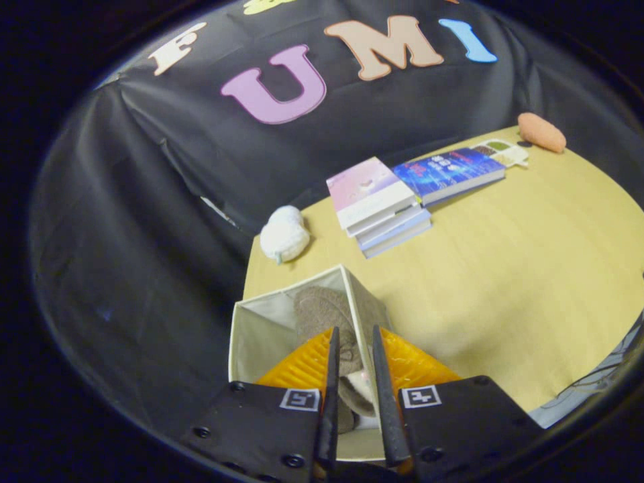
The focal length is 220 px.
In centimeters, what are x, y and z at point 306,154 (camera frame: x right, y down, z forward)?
(-6.4, -35.5, 73.2)

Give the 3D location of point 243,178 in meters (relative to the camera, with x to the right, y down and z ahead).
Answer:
(-0.296, -0.265, 0.753)

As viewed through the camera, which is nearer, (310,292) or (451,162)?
(310,292)

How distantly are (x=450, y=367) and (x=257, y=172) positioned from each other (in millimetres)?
838

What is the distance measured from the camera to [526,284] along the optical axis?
242 millimetres

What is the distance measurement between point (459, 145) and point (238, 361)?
891mm

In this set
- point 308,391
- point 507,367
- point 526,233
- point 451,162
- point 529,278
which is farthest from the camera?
point 451,162

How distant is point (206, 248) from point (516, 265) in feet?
2.745

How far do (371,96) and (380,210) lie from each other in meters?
0.521

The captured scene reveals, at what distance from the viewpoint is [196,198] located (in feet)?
2.329

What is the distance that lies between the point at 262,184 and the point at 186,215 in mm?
311

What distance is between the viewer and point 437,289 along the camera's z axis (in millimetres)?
341

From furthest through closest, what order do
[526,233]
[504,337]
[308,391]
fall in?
1. [526,233]
2. [504,337]
3. [308,391]

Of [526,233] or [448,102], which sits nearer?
[526,233]

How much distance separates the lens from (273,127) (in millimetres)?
640

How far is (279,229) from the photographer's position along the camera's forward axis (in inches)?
21.13

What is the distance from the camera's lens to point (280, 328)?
0.341 m

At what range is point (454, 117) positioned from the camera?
59.9 centimetres

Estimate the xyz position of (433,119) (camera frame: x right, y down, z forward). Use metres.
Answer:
(0.387, -0.534, 0.625)

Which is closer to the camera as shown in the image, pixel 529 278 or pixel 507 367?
pixel 507 367

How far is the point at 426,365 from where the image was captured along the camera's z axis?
83 millimetres

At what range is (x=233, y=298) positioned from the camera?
0.688m

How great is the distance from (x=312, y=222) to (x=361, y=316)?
0.484m
